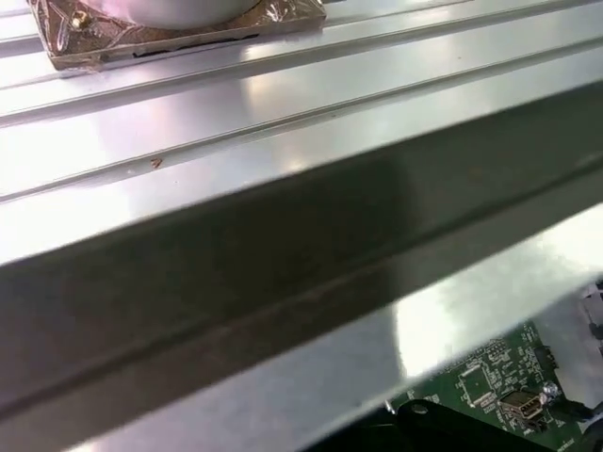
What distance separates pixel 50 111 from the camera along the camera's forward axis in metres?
0.19

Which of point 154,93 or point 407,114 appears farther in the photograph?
point 407,114

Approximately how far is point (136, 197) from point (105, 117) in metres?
0.05

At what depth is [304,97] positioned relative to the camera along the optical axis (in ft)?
0.77

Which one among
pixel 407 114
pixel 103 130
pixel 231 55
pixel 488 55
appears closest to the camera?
pixel 103 130

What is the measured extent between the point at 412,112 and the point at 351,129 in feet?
0.16

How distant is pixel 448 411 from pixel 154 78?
0.21 meters

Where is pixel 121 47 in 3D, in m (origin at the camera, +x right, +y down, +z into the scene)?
(-0.097, -0.100, 0.200)

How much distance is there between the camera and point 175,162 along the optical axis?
0.21 m

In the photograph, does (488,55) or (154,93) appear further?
(488,55)

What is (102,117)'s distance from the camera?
0.663 feet

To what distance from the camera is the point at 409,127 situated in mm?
250

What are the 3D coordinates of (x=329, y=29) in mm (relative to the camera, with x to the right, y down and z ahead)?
(20, -135, 247)

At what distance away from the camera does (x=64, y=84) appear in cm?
19.8

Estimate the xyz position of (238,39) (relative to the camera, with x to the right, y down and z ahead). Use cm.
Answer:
(-3.7, -11.8, 22.8)

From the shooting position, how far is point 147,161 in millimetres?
206

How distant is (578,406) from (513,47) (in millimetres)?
254

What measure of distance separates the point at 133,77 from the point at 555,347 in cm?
30.1

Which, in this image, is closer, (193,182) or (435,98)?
(193,182)

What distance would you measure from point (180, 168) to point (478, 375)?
19.9cm

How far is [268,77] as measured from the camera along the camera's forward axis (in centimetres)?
23.2

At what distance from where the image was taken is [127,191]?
200 mm

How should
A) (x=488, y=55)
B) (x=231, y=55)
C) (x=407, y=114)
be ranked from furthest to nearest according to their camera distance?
(x=488, y=55) > (x=407, y=114) > (x=231, y=55)
